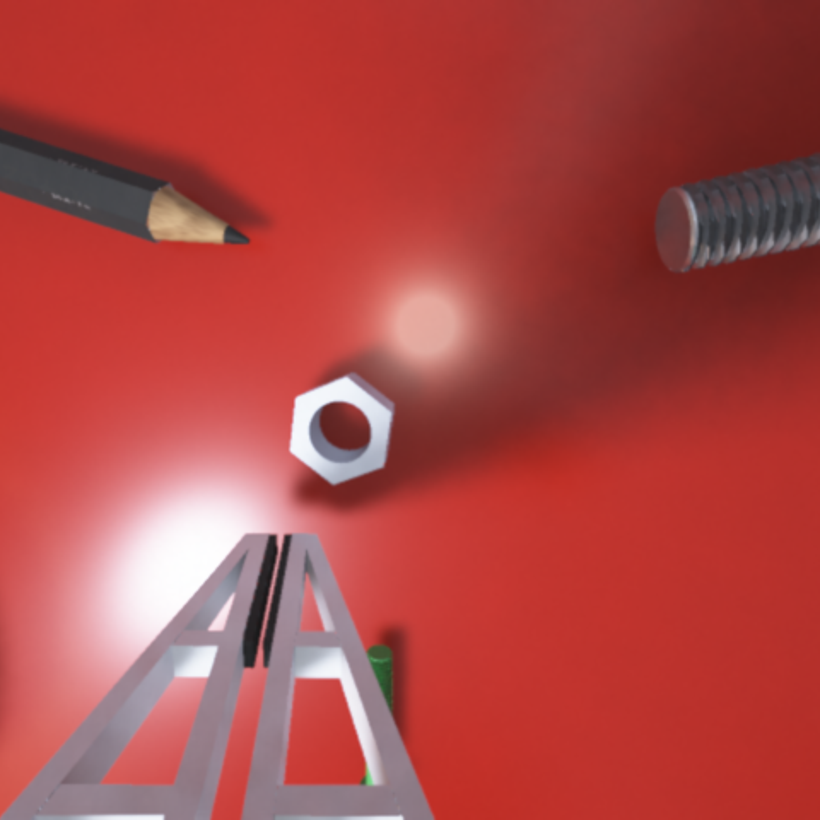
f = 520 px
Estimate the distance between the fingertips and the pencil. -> Approx. 8 centimetres
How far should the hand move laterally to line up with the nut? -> 1 centimetre to the right
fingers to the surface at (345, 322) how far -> Approx. 4 centimetres
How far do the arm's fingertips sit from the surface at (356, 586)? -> Approx. 2 centimetres
